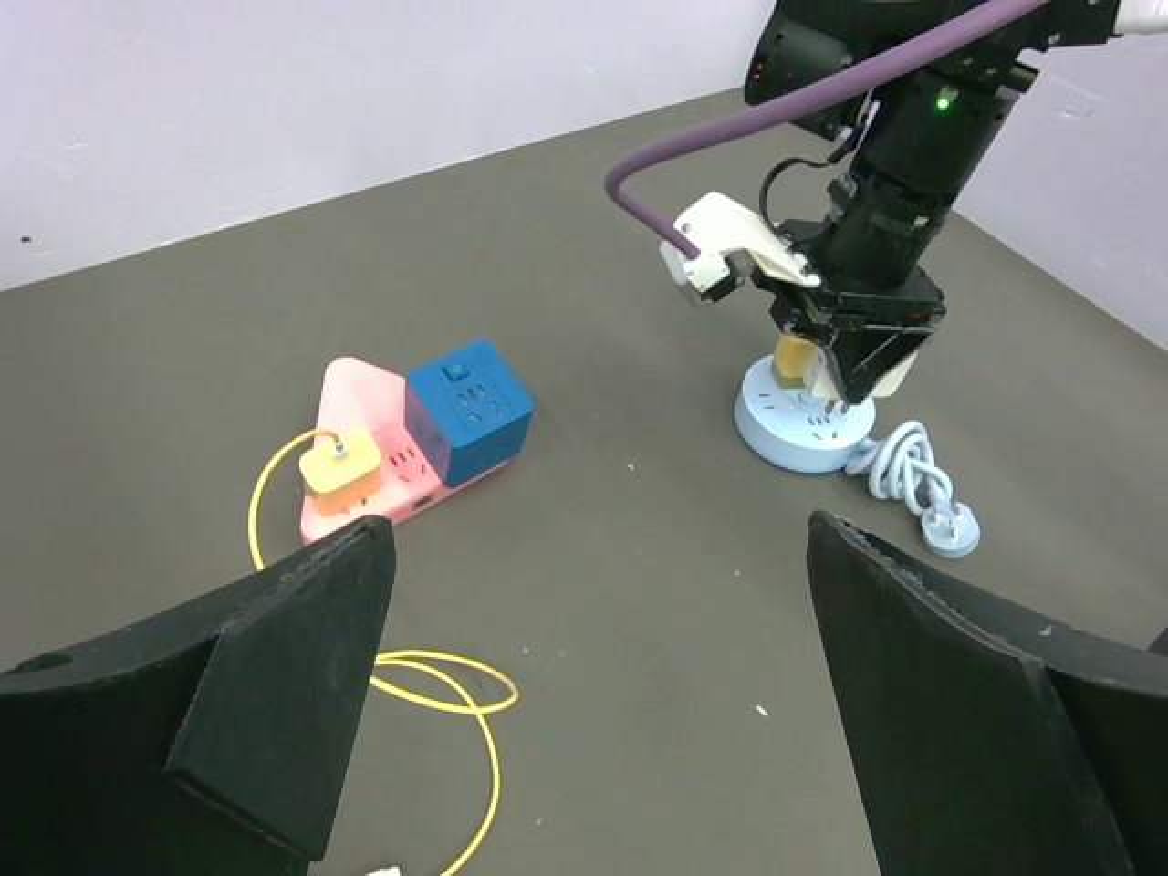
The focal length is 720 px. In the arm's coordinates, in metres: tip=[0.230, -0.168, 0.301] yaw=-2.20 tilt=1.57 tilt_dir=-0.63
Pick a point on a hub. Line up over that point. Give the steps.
Hub: at (803, 440)
Spot straight below the gripper: (550, 831)
Offset right in the image ~ 0.169 m
Offset up in the image ~ 0.248 m
Image right, in the arm's axes = (cos(yaw), sin(yaw)) = (cos(-2.20), sin(-2.20)) = (-0.589, -0.808)
Image up, in the arm's axes = (-sin(yaw), cos(yaw)) = (0.808, -0.589)
Move = offset right * image right + offset up * image up = 0.169 * (-0.589, -0.808) + 0.248 * (0.808, -0.589) = (0.101, -0.283) m
Target = tip + move = (0.230, -0.168) + (0.101, -0.283) = (0.331, -0.451) m
Length of the move = sqrt(0.101**2 + (-0.283)**2) = 0.300 m
Already lined up (within 0.02 m)? 0.300 >= 0.02, so no
